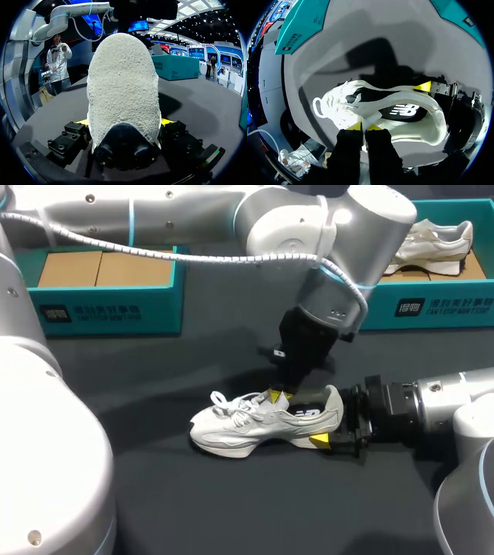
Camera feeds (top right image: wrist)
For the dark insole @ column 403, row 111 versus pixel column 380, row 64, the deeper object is pixel column 380, row 64.
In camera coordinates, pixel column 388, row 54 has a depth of 16.9 cm.
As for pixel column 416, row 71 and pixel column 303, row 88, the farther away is pixel column 303, row 88.
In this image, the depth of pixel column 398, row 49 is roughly 15.9 cm.
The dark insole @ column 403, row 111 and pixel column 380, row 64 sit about 11.6 cm from each other.
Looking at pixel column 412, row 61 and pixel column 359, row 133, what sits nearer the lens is pixel column 359, row 133.
